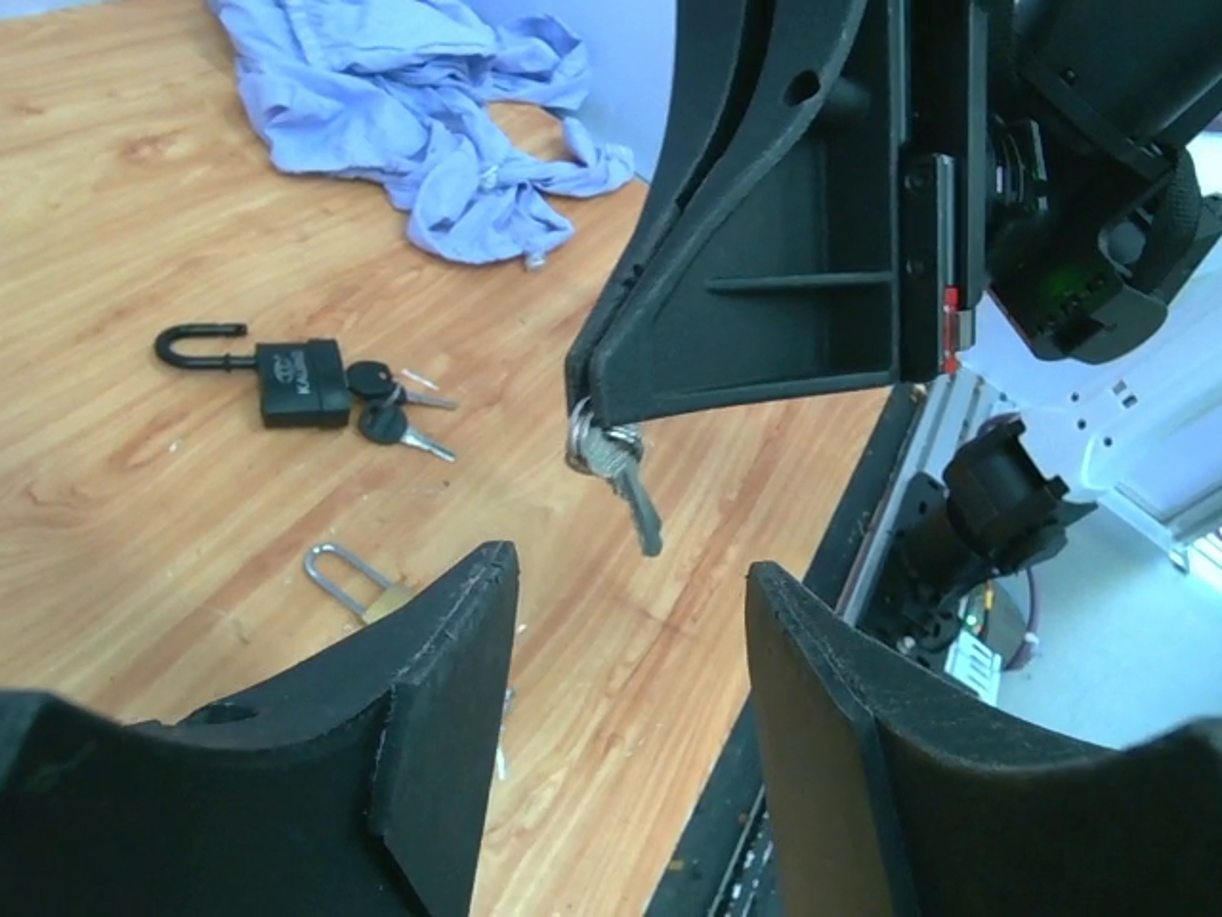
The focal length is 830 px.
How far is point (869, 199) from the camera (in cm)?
18.2
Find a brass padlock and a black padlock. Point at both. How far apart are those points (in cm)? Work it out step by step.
Brass padlock: pixel (352, 602), depth ≈ 44.2 cm
Black padlock: pixel (300, 367), depth ≈ 48.8 cm
Gap in the image plane ≈ 14.0 cm
Depth gap = 48.8 − 44.2 = 4.6 cm
Total distance = √(gap in the image plane² + depth gap²) = √(14.0² + 4.6²) = 14.7 cm
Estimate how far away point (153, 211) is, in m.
0.545
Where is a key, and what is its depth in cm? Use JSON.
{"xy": [384, 428], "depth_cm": 50.8}
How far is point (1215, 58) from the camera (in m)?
0.218
